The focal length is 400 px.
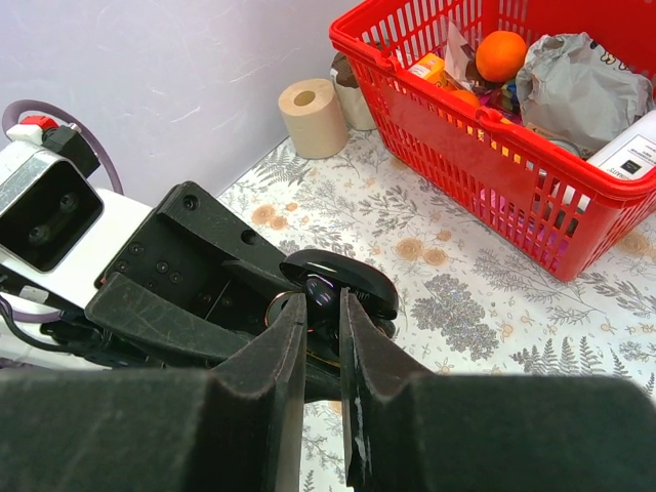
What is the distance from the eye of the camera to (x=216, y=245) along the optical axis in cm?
19.1

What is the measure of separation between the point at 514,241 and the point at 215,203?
0.47 metres

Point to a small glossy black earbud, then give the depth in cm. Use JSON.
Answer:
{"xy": [324, 290], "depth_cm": 15.9}

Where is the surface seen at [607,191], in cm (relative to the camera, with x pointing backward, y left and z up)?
(-31.5, -22.1, 4.7)

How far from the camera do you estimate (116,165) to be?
2.265 ft

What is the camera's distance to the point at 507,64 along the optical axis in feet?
2.04

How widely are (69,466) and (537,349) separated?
0.55m

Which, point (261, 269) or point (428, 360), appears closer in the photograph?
point (261, 269)

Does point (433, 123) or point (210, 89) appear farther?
point (210, 89)

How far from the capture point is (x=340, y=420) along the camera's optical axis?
20.10 inches

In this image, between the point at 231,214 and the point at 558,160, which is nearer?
the point at 231,214

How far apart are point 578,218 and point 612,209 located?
0.150 ft

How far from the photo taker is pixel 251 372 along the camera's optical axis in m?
0.08

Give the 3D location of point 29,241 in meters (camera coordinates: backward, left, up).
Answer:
(-0.162, 0.122, 0.004)

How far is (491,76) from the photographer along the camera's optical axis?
64.5cm

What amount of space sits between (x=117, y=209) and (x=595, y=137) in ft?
1.79

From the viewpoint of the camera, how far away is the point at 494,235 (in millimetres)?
584

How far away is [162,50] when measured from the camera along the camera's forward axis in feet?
2.10
